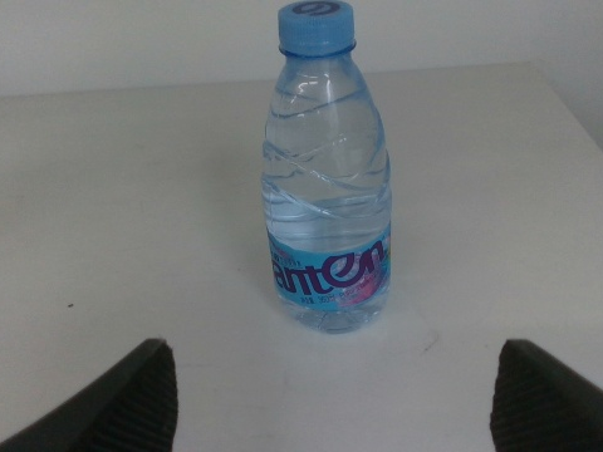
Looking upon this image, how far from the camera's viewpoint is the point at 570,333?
30.7 cm

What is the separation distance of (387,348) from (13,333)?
219 mm

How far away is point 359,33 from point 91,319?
0.405m

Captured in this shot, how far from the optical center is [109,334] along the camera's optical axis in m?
0.333

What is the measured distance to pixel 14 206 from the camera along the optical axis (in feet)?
1.481

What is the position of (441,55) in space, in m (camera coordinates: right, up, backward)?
(0.150, 0.182, -0.607)

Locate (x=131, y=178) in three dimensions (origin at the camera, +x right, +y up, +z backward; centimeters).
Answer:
(-14.2, 3.9, -47.5)

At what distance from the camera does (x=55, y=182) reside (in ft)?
1.570

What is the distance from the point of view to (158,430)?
0.107 metres

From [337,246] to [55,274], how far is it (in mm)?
210

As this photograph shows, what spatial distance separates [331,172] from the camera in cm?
25.7

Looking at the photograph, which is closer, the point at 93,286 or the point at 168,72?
the point at 93,286

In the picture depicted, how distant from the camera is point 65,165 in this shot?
50.2 centimetres

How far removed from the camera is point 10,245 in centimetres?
41.0

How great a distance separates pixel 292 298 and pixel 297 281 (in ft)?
0.050

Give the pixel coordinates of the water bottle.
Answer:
[331, 188]

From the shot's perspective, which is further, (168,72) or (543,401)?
(168,72)

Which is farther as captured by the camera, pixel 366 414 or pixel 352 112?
pixel 366 414
